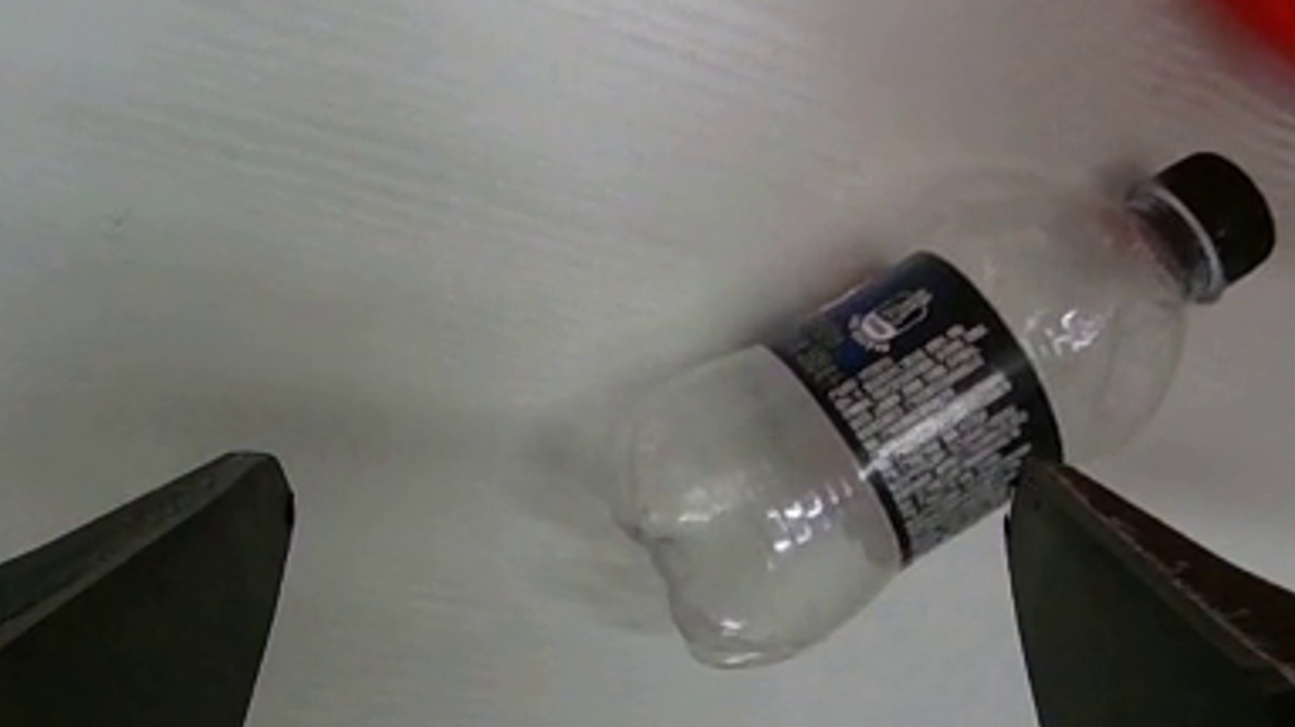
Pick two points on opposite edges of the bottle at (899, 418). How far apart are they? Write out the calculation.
True size ≈ 15.4 cm
Edge pixels: (655, 563), (1263, 203)
Size in pixels = sqrt((1263 - 655)^2 + (563 - 203)^2) = 707 px
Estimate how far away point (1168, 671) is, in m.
0.100
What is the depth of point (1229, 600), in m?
0.100
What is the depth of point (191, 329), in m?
0.268
